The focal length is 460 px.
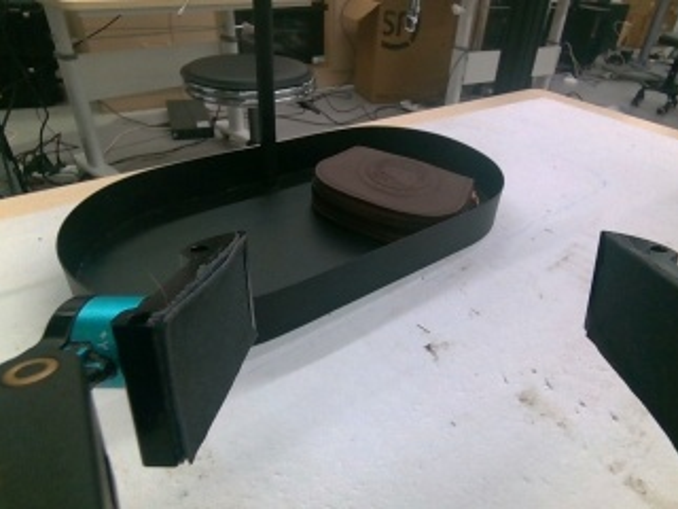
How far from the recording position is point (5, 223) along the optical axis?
31.8 centimetres

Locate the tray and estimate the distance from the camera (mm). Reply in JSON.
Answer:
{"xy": [407, 249], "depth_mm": 266}

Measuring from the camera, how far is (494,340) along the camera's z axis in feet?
0.775

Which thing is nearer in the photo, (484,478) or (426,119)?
(484,478)

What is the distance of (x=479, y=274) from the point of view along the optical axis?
283 mm

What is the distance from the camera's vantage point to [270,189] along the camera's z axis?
361mm

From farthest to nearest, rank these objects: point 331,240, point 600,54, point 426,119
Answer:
point 600,54
point 426,119
point 331,240

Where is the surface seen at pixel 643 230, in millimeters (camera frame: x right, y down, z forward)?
(235, -19, 335)

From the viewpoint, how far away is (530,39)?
139.1cm

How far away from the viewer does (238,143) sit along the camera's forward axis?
2069 millimetres

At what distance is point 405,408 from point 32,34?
246.9cm

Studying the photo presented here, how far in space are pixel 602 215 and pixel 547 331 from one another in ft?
0.539

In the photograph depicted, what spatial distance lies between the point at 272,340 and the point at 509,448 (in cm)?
12.1

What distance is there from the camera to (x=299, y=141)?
0.370 meters

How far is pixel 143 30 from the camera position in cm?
183.7

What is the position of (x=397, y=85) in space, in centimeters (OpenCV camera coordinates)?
(32.8, -93.8, 254.0)

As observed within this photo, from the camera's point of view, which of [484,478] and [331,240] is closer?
[484,478]

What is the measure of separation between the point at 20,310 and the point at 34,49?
7.638ft
